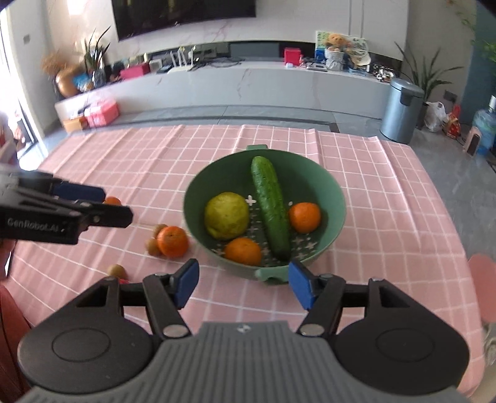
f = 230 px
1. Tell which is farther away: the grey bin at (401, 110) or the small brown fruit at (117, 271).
the grey bin
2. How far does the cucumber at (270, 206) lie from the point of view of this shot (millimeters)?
299 millimeters, roughly.
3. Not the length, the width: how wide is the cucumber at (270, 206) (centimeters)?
3.3 centimeters
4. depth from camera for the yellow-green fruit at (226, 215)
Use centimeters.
Maybe 28.3 centimeters.
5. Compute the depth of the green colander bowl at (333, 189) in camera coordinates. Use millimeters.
I'd say 283 millimeters.
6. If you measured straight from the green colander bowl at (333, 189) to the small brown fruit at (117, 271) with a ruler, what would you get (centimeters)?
Somewhere around 30.8 centimeters.
